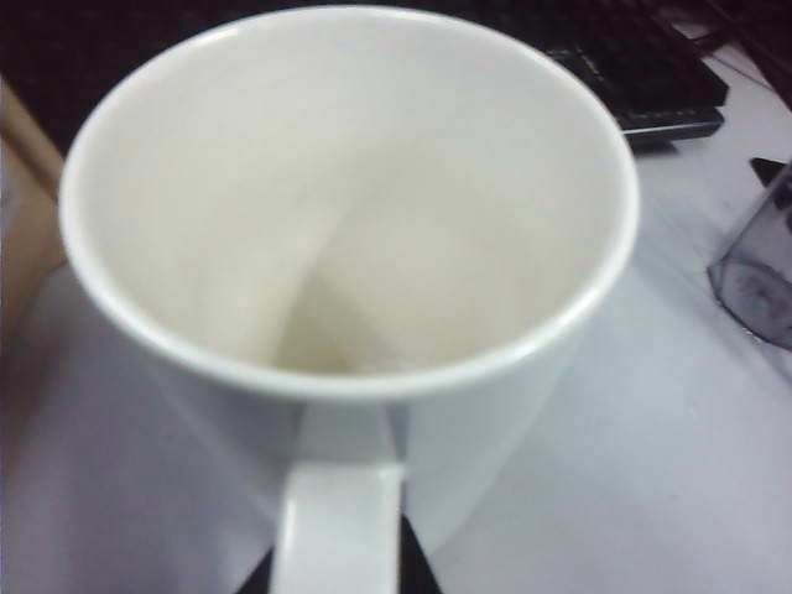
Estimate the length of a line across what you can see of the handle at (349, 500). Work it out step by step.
Physical span ≈ 1.8 cm
Edges: (282, 498), (401, 503)
Apparent span = √((401 − 282)² + (503 − 498)²) = 119 px
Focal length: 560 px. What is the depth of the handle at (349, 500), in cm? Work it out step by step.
Depth = focal length × physical span / apparent span = 560 × 1.8 / 119 = 8.5 cm
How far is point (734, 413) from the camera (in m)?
0.240
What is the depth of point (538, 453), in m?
0.205
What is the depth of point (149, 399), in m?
0.183
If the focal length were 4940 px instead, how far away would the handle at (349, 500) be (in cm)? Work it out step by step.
Depth = focal length × physical span / apparent span = 4940 × 1.8 / 119 = 74.7 cm
